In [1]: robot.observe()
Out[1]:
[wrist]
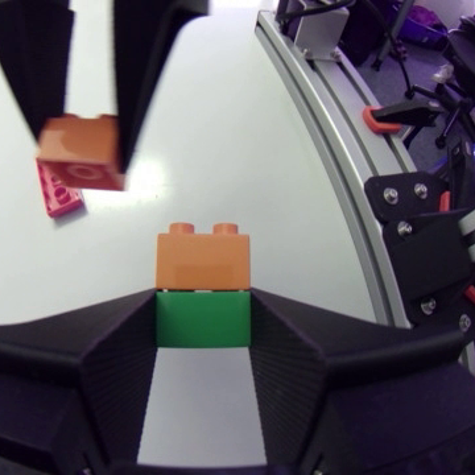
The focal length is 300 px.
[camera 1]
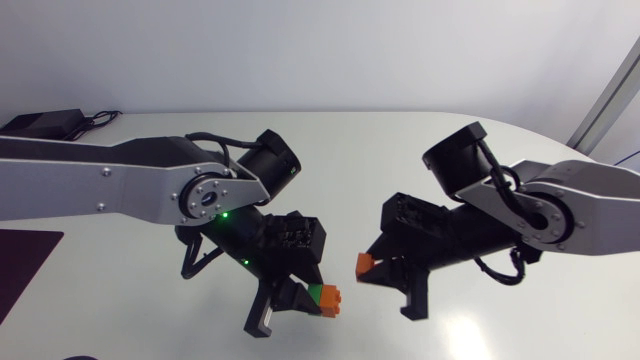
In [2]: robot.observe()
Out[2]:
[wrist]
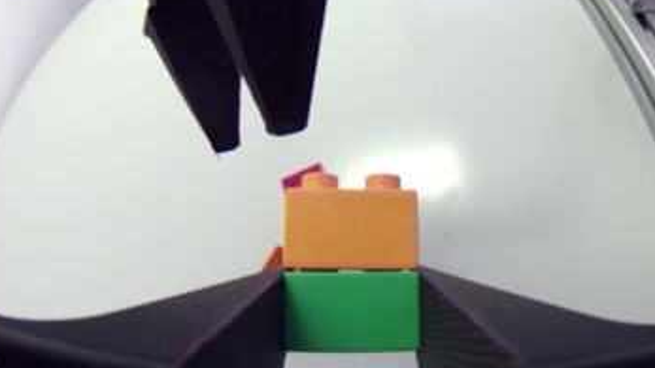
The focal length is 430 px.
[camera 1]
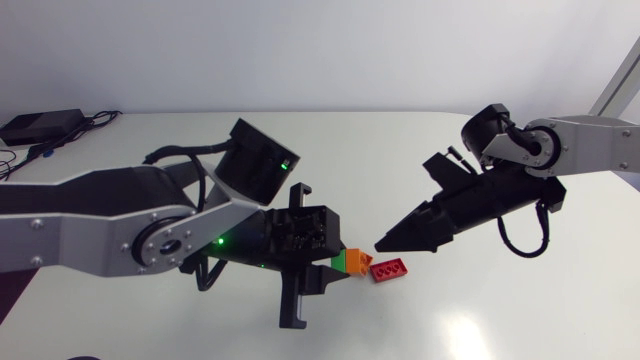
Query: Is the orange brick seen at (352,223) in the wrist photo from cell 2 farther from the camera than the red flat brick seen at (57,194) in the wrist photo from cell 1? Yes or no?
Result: No
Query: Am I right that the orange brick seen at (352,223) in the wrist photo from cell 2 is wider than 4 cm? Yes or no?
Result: No
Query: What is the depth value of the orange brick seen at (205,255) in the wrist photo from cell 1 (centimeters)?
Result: 10.4
